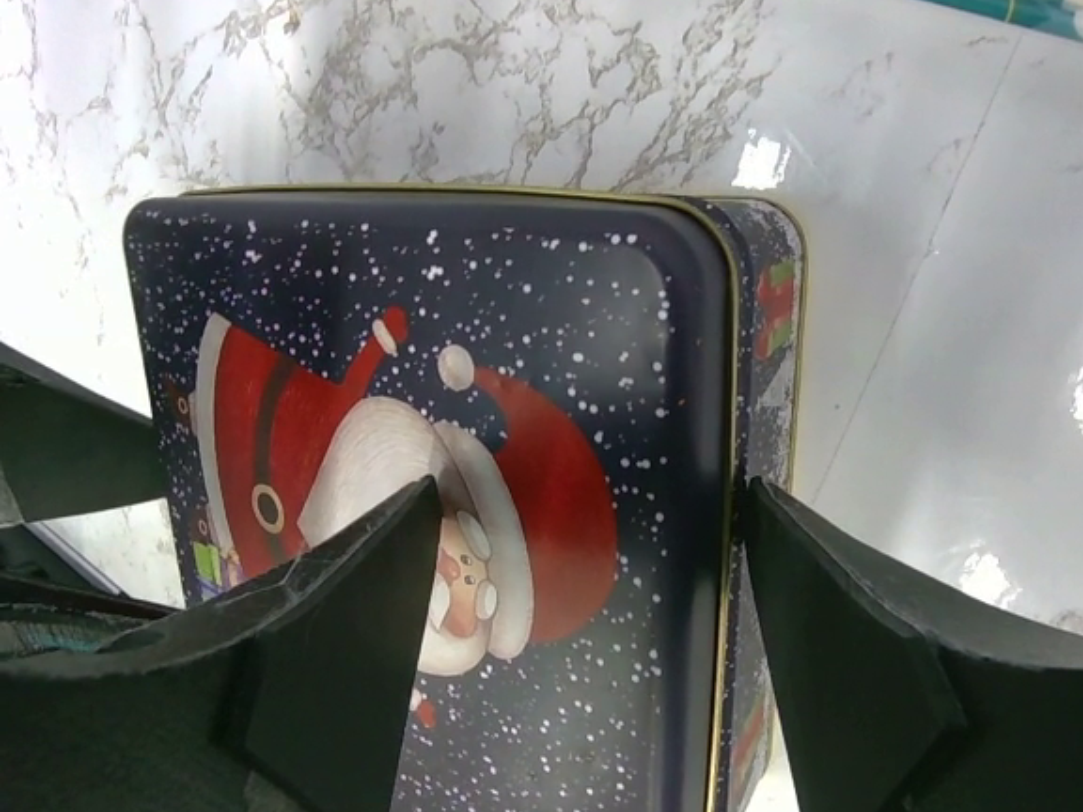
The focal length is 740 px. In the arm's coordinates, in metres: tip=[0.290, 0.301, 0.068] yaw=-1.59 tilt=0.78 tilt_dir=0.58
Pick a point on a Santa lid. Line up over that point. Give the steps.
Santa lid: at (549, 470)
Spot straight below the gripper: (588, 500)
Offset right in the image ≈ -0.002 m
Offset up in the image ≈ 0.009 m
Image right, in the arm's axes = (cos(yaw), sin(yaw)) = (cos(-1.59), sin(-1.59)) = (-0.019, -1.000)
Image up, in the arm's axes = (-sin(yaw), cos(yaw)) = (1.000, -0.019)
Move = offset right × image right + offset up × image up = -0.002 × (-0.019, -1.000) + 0.009 × (1.000, -0.019) = (0.009, 0.002) m
Target = tip + move = (0.290, 0.301) + (0.009, 0.002) = (0.299, 0.303) m
Distance to move = √(0.009² + 0.002²) = 0.009 m
Lined up to begin with (within 0.02 m)? 0.009 < 0.02, so yes
